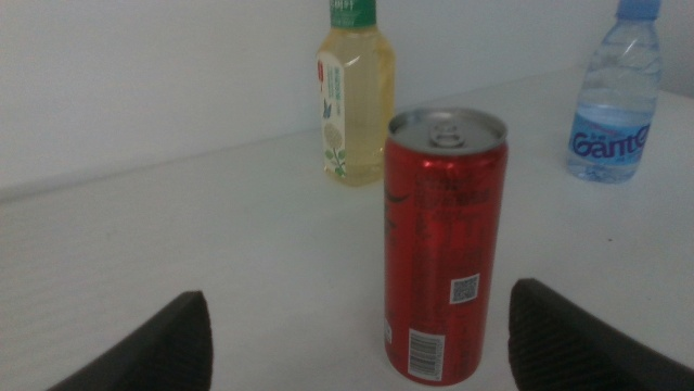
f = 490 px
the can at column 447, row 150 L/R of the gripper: right
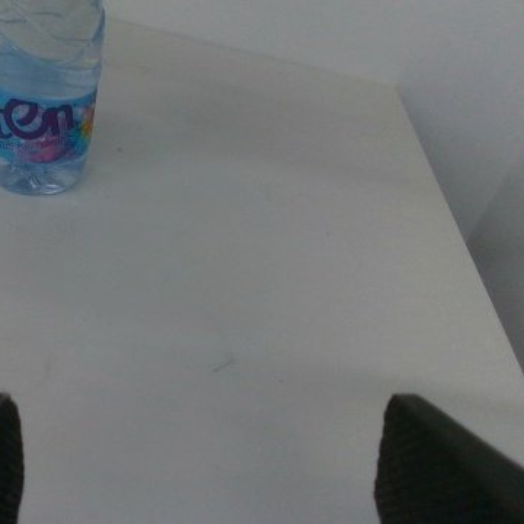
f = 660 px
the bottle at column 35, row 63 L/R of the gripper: left
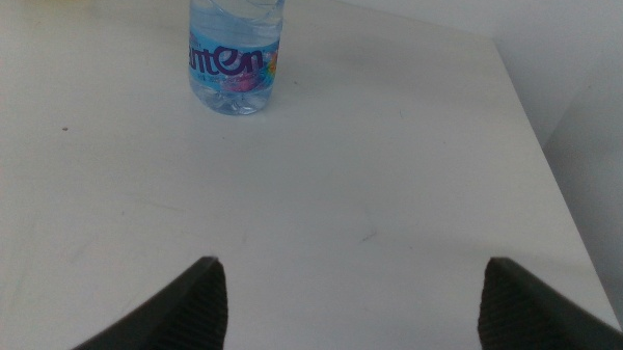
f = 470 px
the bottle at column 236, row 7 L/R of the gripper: left
